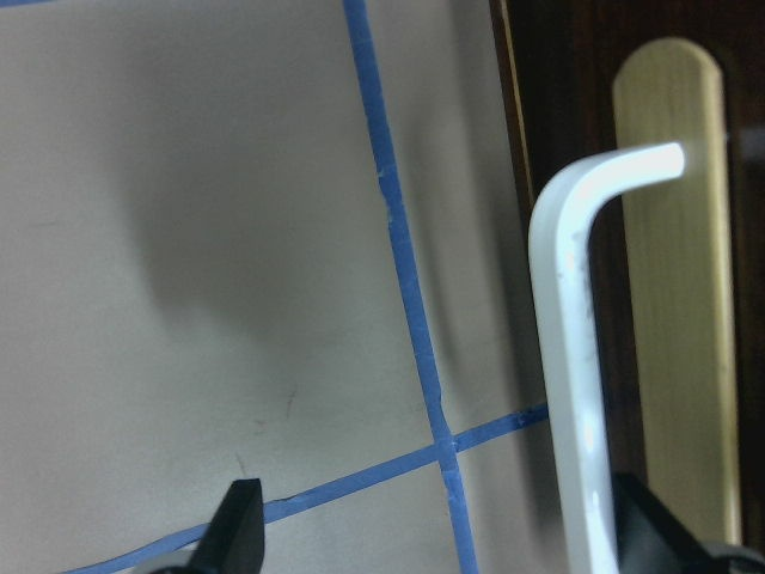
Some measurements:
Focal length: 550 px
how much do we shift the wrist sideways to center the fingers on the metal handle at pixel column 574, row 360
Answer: 1.5 inches right
